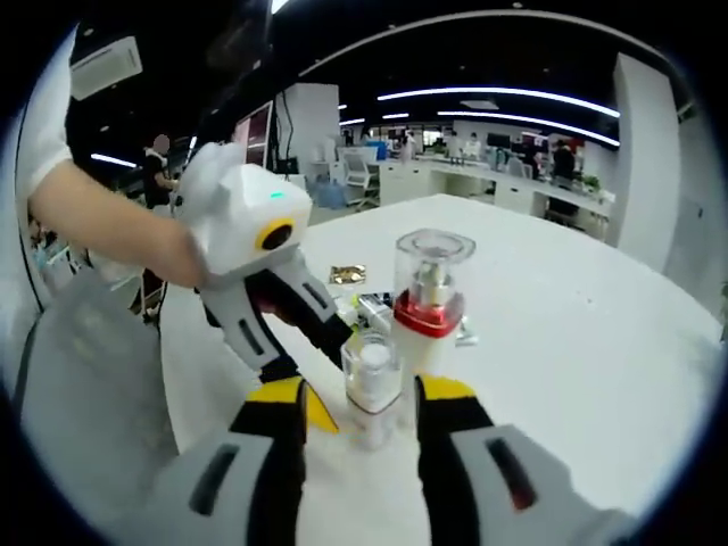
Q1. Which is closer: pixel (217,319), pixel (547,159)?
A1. pixel (217,319)

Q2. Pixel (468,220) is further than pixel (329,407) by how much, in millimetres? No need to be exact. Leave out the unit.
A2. 504

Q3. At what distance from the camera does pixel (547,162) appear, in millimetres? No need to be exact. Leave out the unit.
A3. 2923

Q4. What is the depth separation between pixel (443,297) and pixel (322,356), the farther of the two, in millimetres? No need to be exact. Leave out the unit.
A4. 139

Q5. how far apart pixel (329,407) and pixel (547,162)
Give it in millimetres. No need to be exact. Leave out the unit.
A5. 4769

